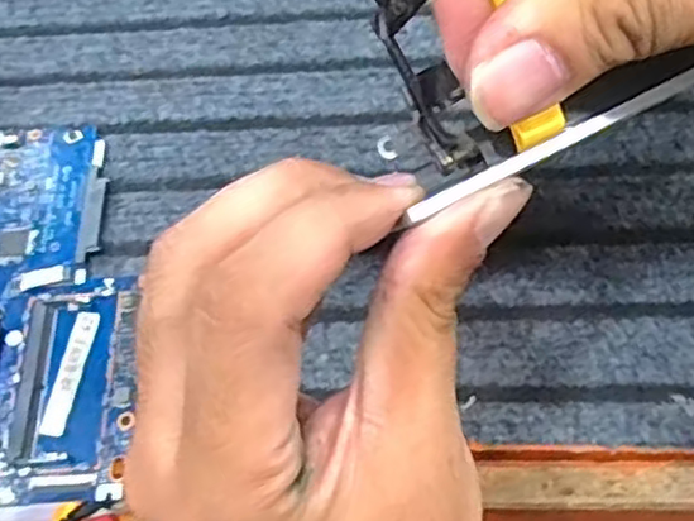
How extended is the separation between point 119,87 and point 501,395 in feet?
0.830

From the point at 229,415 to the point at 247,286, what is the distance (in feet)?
0.076

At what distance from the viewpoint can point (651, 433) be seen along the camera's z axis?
0.317 metres

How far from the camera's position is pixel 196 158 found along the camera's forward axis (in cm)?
40.3

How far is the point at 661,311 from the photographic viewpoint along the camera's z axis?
0.341 meters

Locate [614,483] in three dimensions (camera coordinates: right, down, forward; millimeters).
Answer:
(102, 85, 314)

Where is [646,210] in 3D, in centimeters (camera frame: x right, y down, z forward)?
(13.3, -2.2, 36.4)

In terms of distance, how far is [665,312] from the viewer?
1.116 ft

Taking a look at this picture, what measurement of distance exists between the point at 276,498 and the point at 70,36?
0.371 metres

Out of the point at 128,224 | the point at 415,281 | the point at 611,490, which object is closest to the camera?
the point at 415,281

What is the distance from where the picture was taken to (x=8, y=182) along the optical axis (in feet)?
1.326

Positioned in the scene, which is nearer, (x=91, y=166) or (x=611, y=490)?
(x=611, y=490)

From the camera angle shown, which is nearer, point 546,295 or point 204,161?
point 546,295

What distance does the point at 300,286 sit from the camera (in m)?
0.152

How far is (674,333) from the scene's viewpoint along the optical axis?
0.335m

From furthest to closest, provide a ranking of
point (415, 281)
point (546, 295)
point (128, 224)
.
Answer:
point (128, 224) → point (546, 295) → point (415, 281)

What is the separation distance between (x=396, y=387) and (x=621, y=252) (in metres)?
0.214

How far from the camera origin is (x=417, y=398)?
6.85 inches

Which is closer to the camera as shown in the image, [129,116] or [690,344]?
[690,344]

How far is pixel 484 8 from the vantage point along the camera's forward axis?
14.6 centimetres

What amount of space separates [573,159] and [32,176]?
10.24 inches

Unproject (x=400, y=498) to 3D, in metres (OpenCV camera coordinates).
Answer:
(0.011, 0.050, 0.173)

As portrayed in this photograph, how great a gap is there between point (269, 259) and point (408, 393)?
4.5cm
